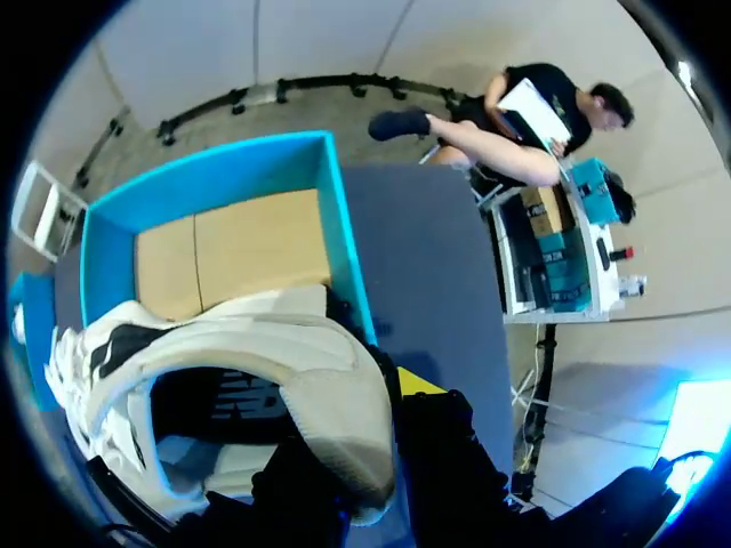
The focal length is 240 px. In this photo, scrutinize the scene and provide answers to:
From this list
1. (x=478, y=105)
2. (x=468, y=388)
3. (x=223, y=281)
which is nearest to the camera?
(x=223, y=281)

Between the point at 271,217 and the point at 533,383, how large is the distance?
78.82 inches

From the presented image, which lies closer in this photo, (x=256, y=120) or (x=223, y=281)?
(x=223, y=281)

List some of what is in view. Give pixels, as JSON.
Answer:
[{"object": "sneaker", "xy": [264, 344]}]

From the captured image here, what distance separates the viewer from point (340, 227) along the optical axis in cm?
23.8

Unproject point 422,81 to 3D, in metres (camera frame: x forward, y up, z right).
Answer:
(1.377, 1.552, 0.317)

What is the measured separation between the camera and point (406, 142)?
1.356 metres

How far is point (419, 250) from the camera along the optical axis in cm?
41.0

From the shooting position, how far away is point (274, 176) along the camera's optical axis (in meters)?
0.286

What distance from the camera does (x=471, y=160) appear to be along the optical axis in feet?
2.388

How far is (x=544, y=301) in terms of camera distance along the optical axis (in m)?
1.137

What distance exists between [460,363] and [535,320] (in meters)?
1.033

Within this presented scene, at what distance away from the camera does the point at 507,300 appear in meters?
1.318

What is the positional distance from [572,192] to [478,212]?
80.6cm

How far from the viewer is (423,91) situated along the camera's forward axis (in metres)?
1.494

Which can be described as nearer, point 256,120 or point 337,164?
point 337,164

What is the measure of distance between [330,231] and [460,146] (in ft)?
2.144

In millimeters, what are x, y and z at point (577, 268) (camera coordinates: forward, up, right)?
(977, 64, 1054)
